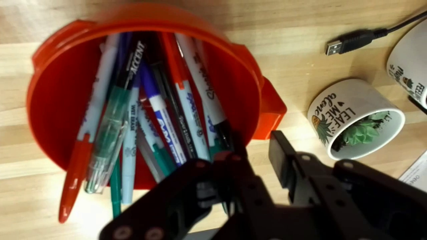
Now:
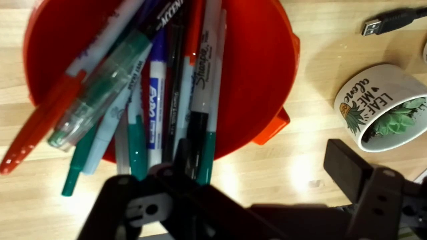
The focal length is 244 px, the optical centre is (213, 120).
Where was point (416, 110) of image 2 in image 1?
[382, 120]
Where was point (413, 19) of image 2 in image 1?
[371, 39]
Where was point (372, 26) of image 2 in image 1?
[334, 46]
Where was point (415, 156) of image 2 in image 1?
[393, 159]
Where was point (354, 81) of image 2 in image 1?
[324, 95]
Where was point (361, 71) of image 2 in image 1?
[330, 85]
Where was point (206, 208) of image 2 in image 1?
on the gripper
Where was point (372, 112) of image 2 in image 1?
[338, 126]
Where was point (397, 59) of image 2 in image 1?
[363, 73]
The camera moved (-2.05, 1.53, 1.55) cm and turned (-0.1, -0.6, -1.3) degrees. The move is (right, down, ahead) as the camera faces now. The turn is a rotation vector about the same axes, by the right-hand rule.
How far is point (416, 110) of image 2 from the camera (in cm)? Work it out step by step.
In image 1: (382, 120)
Lens distortion: small
Without the rotation = (382, 120) rotated by (0.1, 0.6, 1.3) degrees = (386, 123)
Disparity in x = 386 - 416 = -30 px
Pixels from centre = 386 - 213 = 173 px
Depth = (focal length × move right - pixels from centre × move ahead) / disparity = (244 × (-2.05) - 173 × 1.55) / (-30) = (-500.2 - 268.15) / (-30) = -768.35 / (-30) = 25.6 cm
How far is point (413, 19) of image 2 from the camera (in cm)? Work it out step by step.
In image 1: (371, 39)
Lens distortion: small
Without the rotation = (371, 39) rotated by (0.1, 0.6, 1.3) degrees = (377, 42)
Disparity in x = 377 - 413 = -36 px
Pixels from centre = 377 - 213 = 164 px
Depth = (focal length × move right - pixels from centre × move ahead) / disparity = (244 × (-2.05) - 164 × 1.55) / (-36) = (-500.2 - 254.2) / (-36) = -754.4 / (-36) = 21.0 cm
